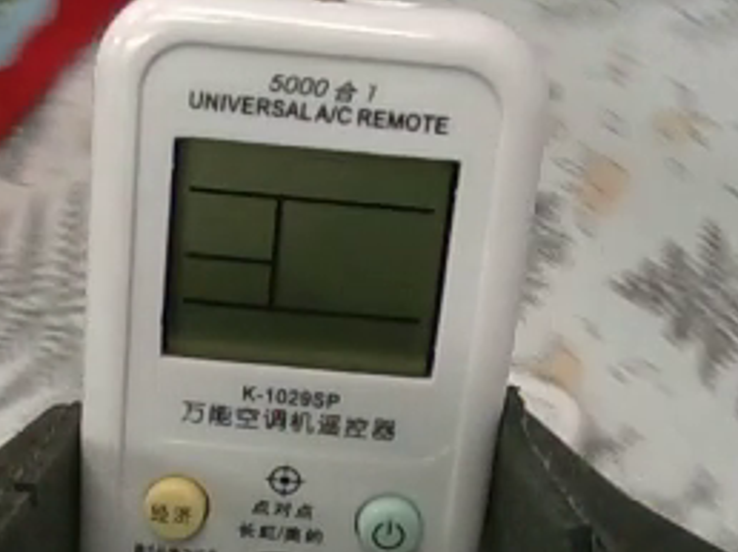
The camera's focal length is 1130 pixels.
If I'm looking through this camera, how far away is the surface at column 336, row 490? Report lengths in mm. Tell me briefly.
128 mm or so.
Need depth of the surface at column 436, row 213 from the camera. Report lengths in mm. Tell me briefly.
It's 121 mm away.
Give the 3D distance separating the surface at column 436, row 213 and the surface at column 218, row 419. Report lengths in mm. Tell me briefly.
Close to 33 mm.
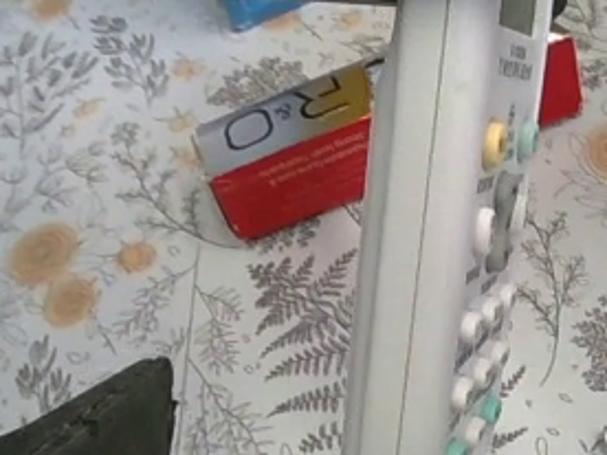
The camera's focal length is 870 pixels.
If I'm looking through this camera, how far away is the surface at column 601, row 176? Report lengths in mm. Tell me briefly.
399 mm or so.
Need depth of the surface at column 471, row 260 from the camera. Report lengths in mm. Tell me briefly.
It's 133 mm away.
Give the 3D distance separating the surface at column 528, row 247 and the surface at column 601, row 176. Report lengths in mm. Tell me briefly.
Close to 52 mm.
